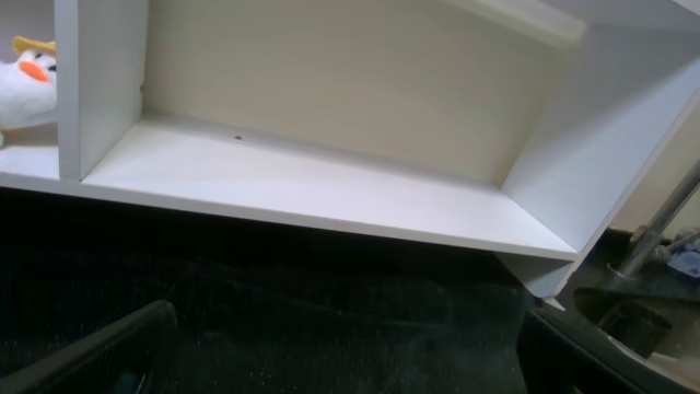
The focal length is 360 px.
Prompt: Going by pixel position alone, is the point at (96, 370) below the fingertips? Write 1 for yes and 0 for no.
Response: 1

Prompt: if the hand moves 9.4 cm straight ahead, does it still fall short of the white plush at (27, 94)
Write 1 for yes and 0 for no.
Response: 1

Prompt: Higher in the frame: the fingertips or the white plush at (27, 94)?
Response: The white plush at (27, 94)

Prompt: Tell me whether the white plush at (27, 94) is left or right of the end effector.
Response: Left

